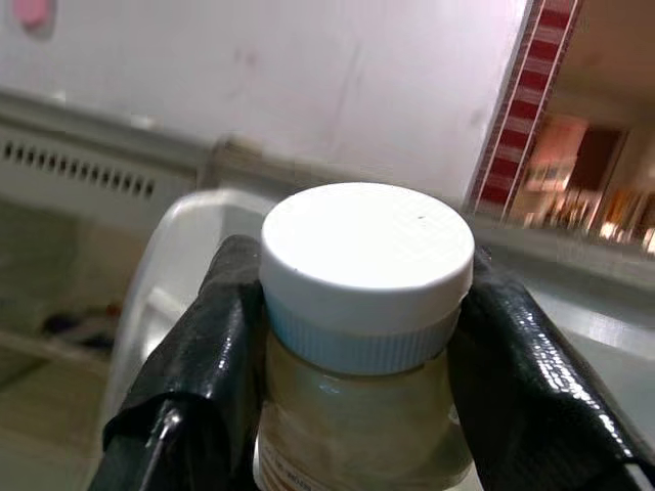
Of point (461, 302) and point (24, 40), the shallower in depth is point (461, 302).
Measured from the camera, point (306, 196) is 8.4 centimetres away.
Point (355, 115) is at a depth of 82.2 centimetres.
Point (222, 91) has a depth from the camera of 84.3 centimetres.
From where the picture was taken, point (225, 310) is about 6.5 centimetres away.
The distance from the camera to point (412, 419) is 7.4 centimetres.
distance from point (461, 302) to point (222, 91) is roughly 86.8 centimetres
